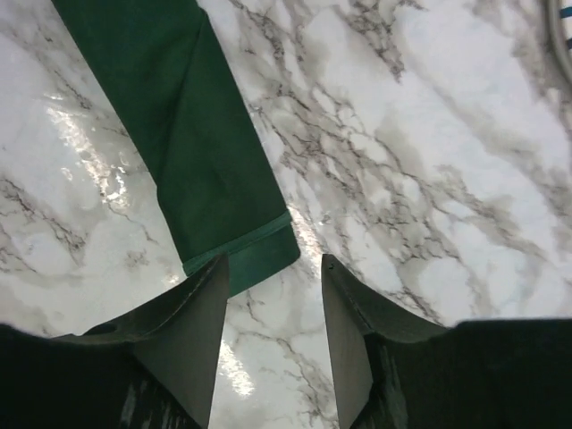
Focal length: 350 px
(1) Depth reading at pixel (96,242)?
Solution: Roughly 24.4 cm.
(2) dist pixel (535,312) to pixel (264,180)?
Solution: Roughly 26.7 cm.
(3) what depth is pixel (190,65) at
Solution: Roughly 22.3 cm.
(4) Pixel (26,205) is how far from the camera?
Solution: Roughly 23.5 cm.
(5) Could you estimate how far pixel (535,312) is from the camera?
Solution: Roughly 30.6 cm.
